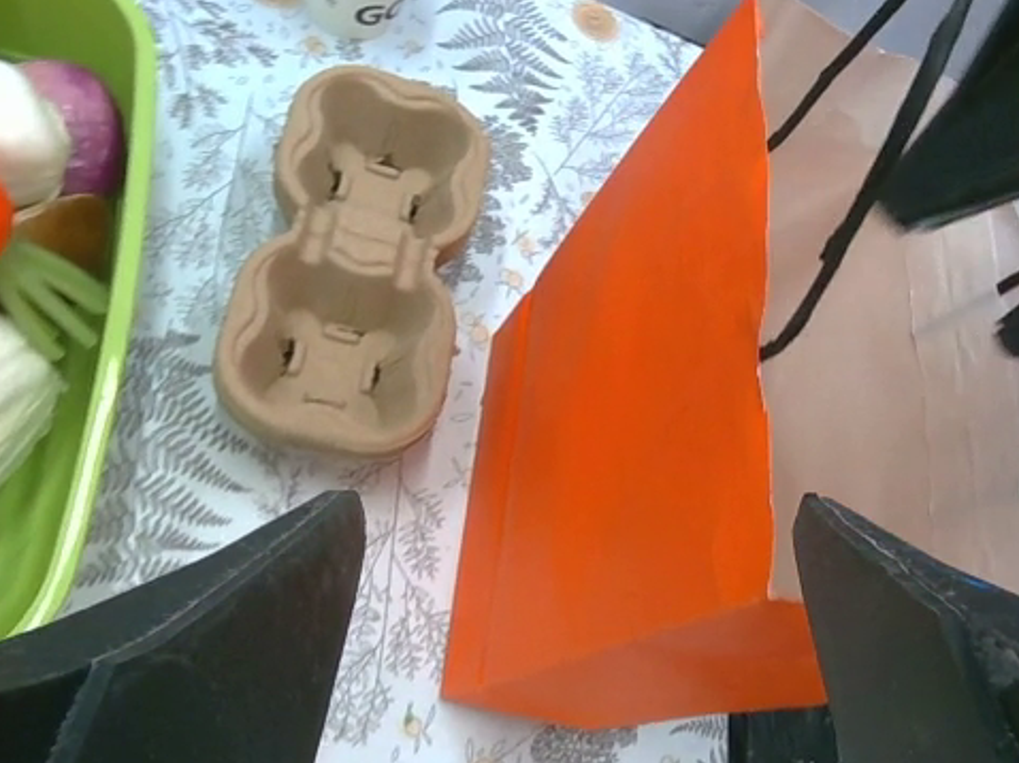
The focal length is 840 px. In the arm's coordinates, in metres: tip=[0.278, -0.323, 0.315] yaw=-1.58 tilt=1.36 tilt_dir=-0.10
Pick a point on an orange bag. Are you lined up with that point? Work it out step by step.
Orange bag: at (649, 459)
Where the gripper would land, going straight down: (331, 702)
Offset right in the picture ~ 0.059 m
Offset up in the picture ~ 0.054 m
Picture right, in the arm's axes = (cos(yaw), sin(yaw)) = (cos(-1.58), sin(-1.58)) = (-0.009, -1.000)
Picture up, in the arm's axes = (-sin(yaw), cos(yaw)) = (1.000, -0.009)
Move = offset right * picture right + offset up * picture up = 0.059 * (-0.009, -1.000) + 0.054 * (1.000, -0.009) = (0.053, -0.059) m
New position = tip + move = (0.278, -0.323) + (0.053, -0.059) = (0.331, -0.382) m
Distance to move = sqrt(0.053**2 + (-0.059)**2) = 0.079 m
Lined up (within 0.02 m)? 0.079 >= 0.02, so no
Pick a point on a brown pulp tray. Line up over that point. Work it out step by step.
Brown pulp tray: at (335, 346)
Where the gripper would land, going straight down: (331, 702)
Offset right in the picture ~ -0.026 m
Offset up in the picture ~ 0.172 m
Picture right, in the arm's axes = (cos(yaw), sin(yaw)) = (cos(-1.58), sin(-1.58)) = (-0.009, -1.000)
Picture up, in the arm's axes = (-sin(yaw), cos(yaw)) = (1.000, -0.009)
Move = offset right * picture right + offset up * picture up = -0.026 * (-0.009, -1.000) + 0.172 * (1.000, -0.009) = (0.172, 0.024) m
New position = tip + move = (0.278, -0.323) + (0.172, 0.024) = (0.450, -0.299) m
Distance to move = sqrt(0.172**2 + 0.024**2) = 0.174 m
Lined up before the move (within 0.02 m)? 0.174 >= 0.02, so no
